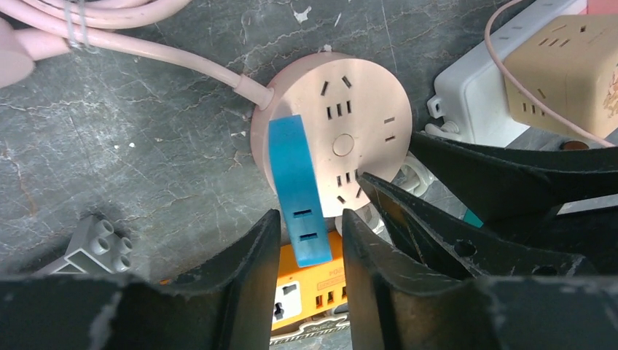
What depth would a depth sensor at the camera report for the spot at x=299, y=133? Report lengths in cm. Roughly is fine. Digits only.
13
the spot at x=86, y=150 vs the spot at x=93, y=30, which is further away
spot at x=86, y=150
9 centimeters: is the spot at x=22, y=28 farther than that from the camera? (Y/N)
Y
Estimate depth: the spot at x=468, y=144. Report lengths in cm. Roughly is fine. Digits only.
19
